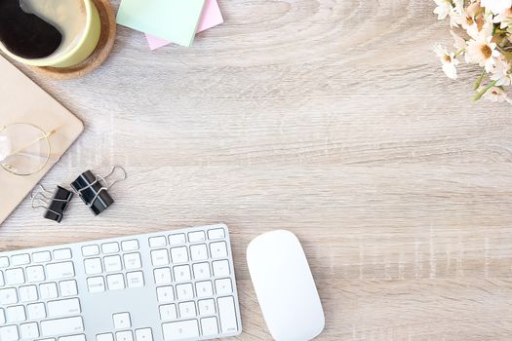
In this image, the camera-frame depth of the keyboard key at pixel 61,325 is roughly 89 centimetres.
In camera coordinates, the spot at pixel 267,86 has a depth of 90 centimetres.
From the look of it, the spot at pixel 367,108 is 90 centimetres from the camera.
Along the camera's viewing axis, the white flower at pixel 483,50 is 81 centimetres out.
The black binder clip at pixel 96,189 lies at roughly 90 centimetres from the camera.
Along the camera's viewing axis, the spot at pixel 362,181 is 91 centimetres out.
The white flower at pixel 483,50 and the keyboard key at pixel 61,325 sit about 46 centimetres from each other.
